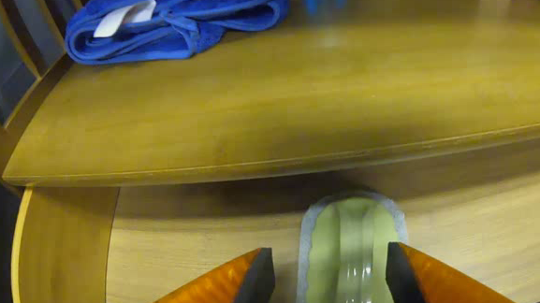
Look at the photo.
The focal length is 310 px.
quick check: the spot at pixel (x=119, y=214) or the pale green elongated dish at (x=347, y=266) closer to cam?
the pale green elongated dish at (x=347, y=266)

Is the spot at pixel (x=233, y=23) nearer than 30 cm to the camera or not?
yes

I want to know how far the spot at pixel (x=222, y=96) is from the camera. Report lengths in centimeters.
about 16.1 cm

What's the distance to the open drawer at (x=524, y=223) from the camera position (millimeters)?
about 187 mm

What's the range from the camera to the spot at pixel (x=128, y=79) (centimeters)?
about 19.7 cm

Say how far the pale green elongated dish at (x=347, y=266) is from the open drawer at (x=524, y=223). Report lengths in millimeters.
about 167 mm

